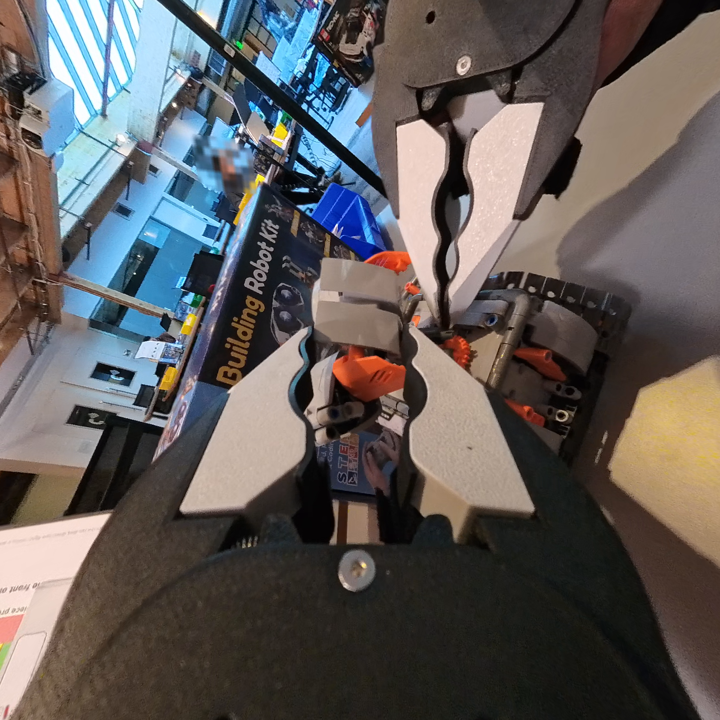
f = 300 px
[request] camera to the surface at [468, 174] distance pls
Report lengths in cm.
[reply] 13.6 cm
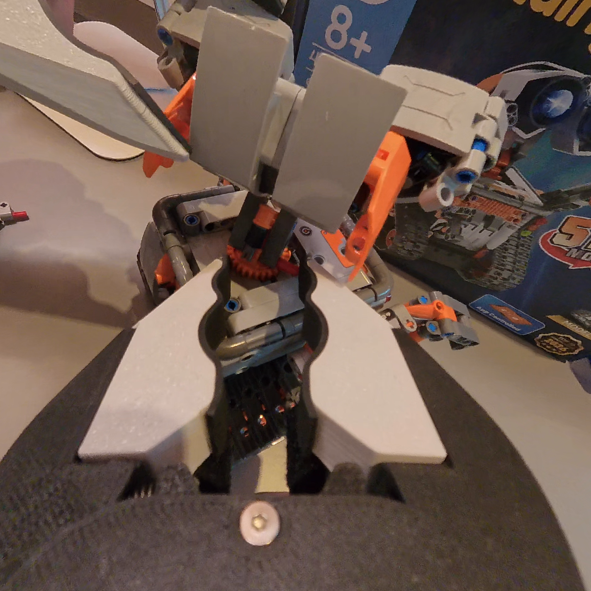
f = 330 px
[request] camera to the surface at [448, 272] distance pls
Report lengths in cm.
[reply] 30.3 cm
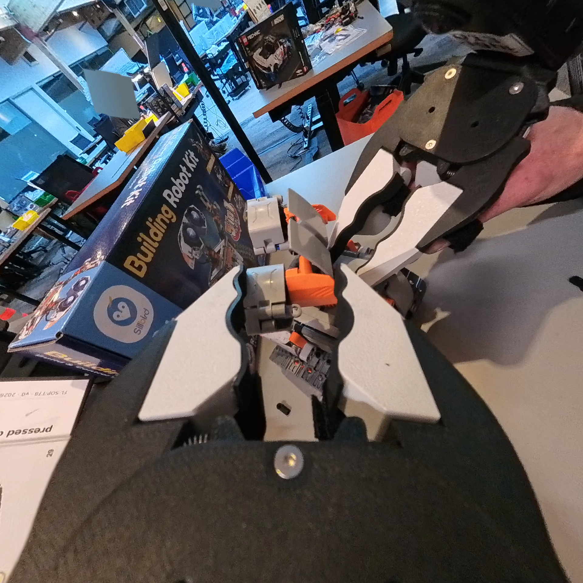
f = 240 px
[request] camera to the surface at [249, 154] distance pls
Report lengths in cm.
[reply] 140.1 cm
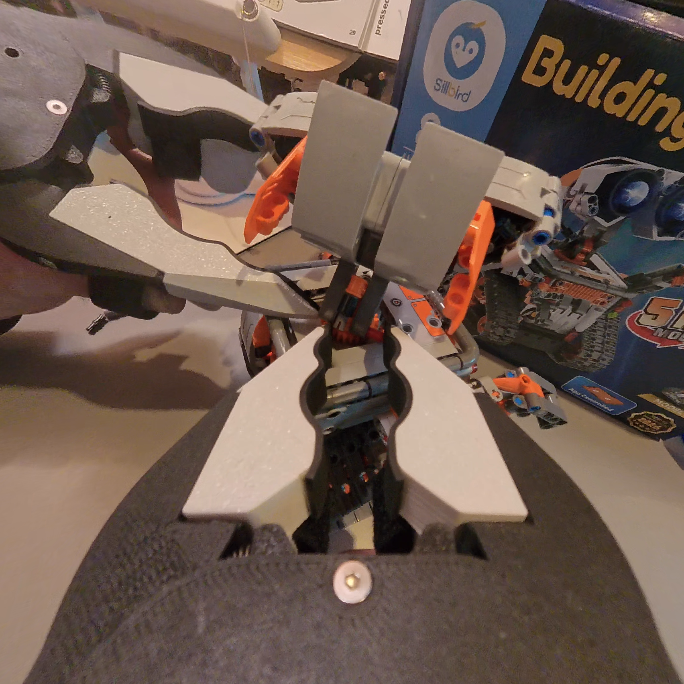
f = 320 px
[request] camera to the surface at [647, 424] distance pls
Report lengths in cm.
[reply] 26.8 cm
